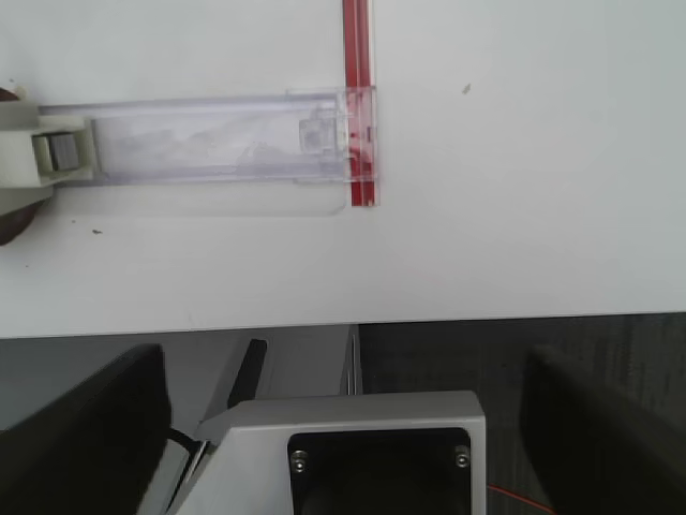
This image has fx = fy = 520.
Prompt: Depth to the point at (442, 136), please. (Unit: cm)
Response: 22.1 centimeters.

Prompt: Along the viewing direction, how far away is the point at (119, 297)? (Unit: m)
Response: 0.242 meters.

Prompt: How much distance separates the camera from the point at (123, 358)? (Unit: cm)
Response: 10.7 centimeters.

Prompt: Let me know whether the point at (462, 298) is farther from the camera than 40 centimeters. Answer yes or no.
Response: No.

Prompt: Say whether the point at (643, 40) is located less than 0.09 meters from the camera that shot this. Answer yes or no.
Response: No.

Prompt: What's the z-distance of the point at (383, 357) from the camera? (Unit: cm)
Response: 27.6 centimeters.

